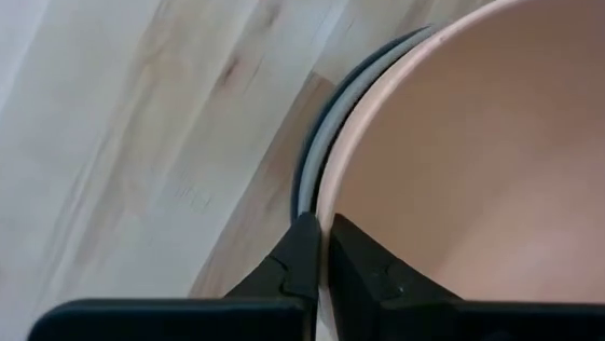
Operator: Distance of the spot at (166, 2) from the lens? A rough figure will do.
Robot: Its depth is about 18 cm.
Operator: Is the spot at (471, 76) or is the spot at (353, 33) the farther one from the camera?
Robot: The spot at (353, 33).
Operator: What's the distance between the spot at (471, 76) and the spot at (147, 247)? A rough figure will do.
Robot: It's about 19 cm.
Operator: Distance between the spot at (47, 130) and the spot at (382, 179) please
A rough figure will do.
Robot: Close to 18 cm.
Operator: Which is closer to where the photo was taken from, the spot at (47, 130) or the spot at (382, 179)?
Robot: The closer one is the spot at (382, 179).
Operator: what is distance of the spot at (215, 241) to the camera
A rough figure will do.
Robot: Approximately 21 cm.
